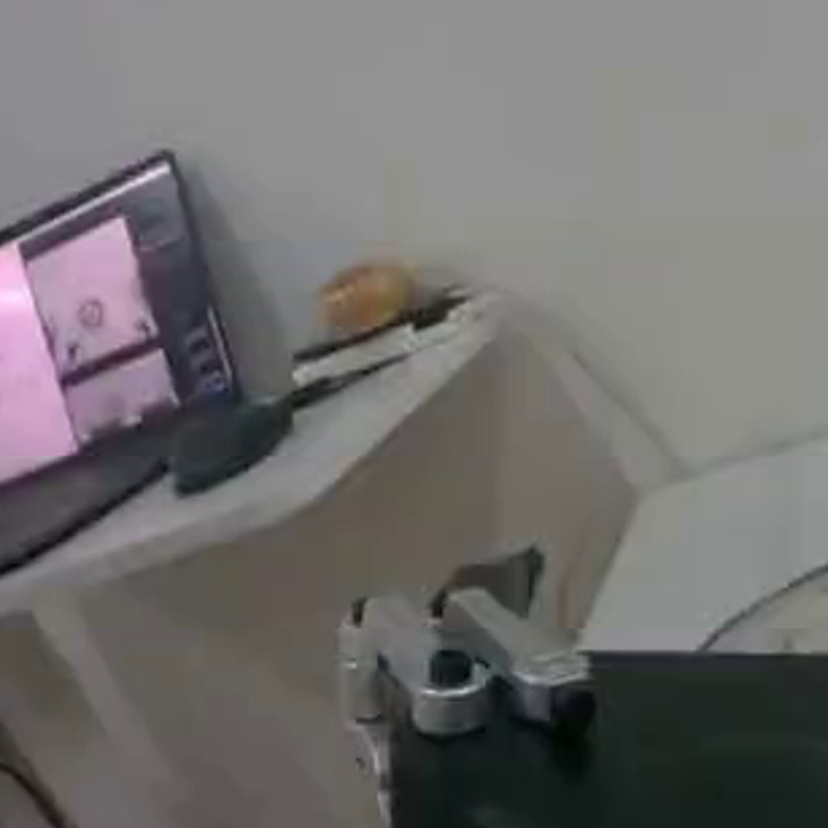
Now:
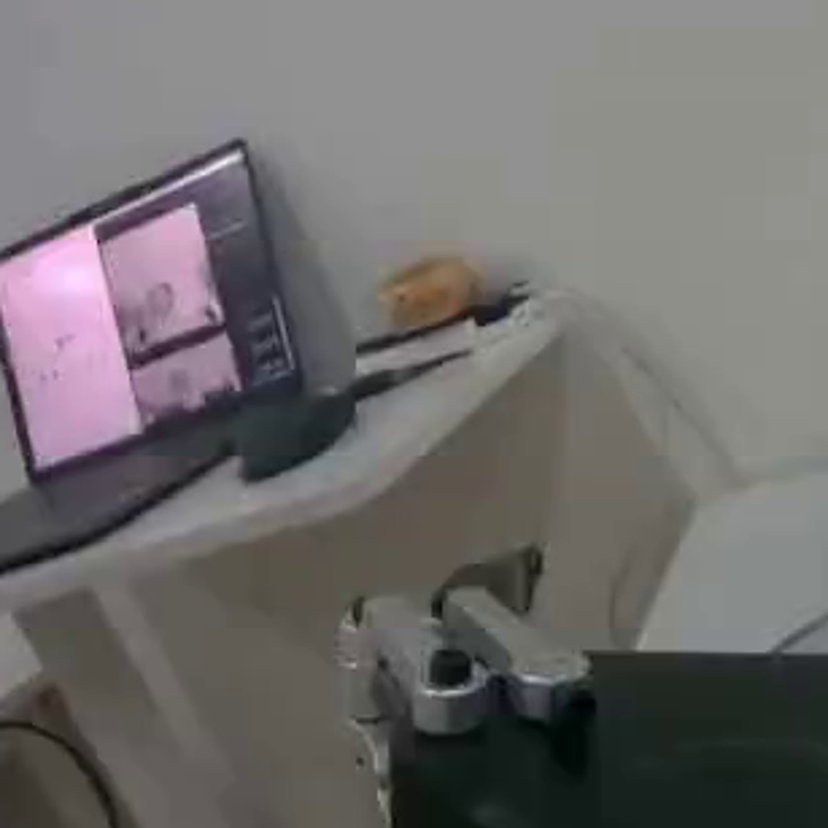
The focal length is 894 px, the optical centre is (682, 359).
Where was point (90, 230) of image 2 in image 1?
[14, 249]
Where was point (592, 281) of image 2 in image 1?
[528, 282]
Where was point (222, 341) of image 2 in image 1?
[157, 355]
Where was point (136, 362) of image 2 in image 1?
[68, 381]
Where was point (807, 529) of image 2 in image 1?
[747, 517]
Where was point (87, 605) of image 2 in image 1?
[25, 626]
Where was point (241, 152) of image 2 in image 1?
[169, 163]
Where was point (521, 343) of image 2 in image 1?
[459, 346]
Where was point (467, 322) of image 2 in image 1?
[405, 327]
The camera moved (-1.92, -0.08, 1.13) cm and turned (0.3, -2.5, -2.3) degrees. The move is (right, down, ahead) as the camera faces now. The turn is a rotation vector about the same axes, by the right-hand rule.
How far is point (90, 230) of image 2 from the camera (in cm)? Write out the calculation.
In image 1: (14, 249)
Lens distortion: too large to triangulate
Depth ≈ 86.0 cm
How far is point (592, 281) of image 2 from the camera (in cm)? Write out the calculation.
In image 1: (528, 282)
Lens distortion: small
Corrected for the turn = (528, 282) rotated by (-0.3, 2.5, 2.3) degrees = (571, 282)
Parallax in x = 571 - 592 = -21 px
Pixels from centre = 571 - 682 = -111 px
Depth = (focal length × move right - pixels from centre × move ahead) / parallax = (894 × (-1.92) - (-111) × 1.13) / (-21) = (-1716.48 - (-125.43)) / (-21) = -1591.05 / (-21) = 75.8 cm
